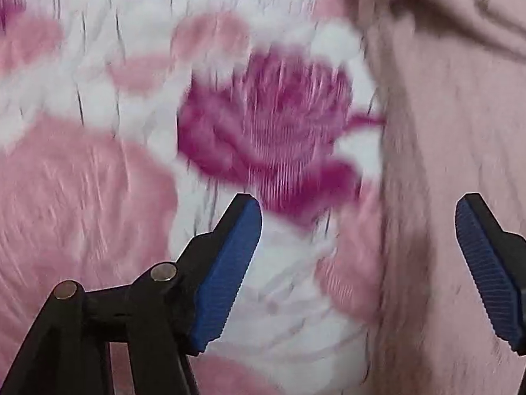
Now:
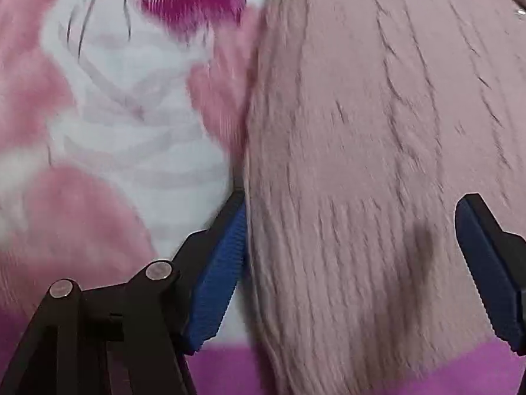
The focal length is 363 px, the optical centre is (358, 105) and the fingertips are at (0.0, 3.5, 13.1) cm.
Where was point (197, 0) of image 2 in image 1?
[316, 190]
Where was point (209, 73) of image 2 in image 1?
[334, 261]
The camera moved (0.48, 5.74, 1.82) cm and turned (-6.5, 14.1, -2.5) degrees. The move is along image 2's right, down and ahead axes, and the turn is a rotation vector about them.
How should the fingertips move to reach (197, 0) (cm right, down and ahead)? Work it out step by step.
In image 1: (316, 190)
Lens distortion: too large to triangulate
Depth by eye ≈ 12.1 cm
Right of the camera ≈ -5.9 cm
Down from the camera ≈ -3.9 cm
From the fingertips = (right, down, depth) - fingertips = (-5.9, -3.9, 12.1) - (0.0, 3.5, 13.1) = (-5.9, -7.4, -1.0) cm
Between the fingers? no
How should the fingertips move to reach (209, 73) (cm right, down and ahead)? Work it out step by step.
In image 1: (334, 261)
Lens distortion: too large to triangulate
Depth by eye ≈ 11.2 cm
Right of the camera ≈ -4.9 cm
Down from the camera ≈ -1.0 cm
From the fingertips = (right, down, depth) - fingertips = (-4.9, -1.0, 11.2) - (0.0, 3.5, 13.1) = (-4.9, -4.5, -1.9) cm
Between the fingers? no
